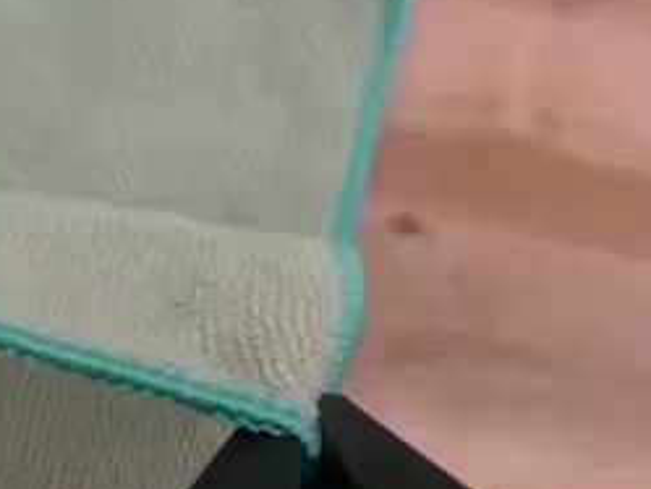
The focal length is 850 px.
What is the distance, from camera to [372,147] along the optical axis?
173mm

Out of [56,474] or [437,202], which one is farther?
[437,202]

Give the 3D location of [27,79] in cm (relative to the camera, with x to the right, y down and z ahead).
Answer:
(-5.9, -3.3, 16.3)

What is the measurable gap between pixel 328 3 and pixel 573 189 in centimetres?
6.2

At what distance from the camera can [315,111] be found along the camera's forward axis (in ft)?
0.561

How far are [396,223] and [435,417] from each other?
4.1 centimetres

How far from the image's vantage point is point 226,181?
0.553 ft

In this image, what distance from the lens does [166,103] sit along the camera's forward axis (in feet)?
0.548

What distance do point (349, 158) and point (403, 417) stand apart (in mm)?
54

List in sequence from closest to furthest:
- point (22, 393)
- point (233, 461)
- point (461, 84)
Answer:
point (233, 461) → point (22, 393) → point (461, 84)

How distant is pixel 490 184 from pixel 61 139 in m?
0.086

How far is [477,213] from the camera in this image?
0.177 m

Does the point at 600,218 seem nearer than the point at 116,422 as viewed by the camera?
No

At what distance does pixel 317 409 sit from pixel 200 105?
8.6 centimetres

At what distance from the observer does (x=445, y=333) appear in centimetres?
17.7

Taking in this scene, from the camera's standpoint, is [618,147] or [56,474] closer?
[56,474]

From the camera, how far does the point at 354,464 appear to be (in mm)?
83

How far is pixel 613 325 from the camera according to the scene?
0.182m

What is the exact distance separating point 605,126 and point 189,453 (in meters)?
0.105

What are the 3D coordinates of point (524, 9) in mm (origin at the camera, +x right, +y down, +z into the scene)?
(39, -47, 176)

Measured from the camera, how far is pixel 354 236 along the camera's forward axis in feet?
0.570

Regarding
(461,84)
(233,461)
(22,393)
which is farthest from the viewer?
(461,84)

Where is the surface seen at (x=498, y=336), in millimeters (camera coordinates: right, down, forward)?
(35, 19, 179)
